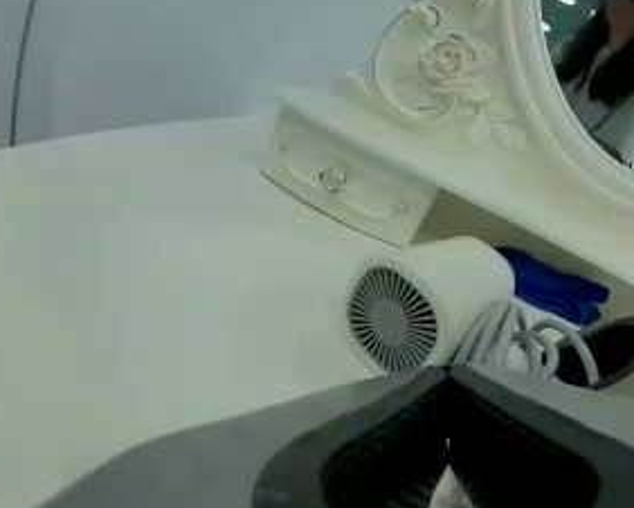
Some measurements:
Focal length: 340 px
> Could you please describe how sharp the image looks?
The image is somewhat soft and low in resolution, though the main shapes are still clear.
> From the small drawer at pixel (336, 169), how far is the point at (574, 118)? Roughly is fine.
distance from the small drawer at pixel (336, 169) to the point at (574, 118) is roughly 29 centimeters
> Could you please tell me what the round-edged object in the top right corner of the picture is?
It is a mirror in an ornate cream-coloured frame.
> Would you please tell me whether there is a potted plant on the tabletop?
No, there isn't.
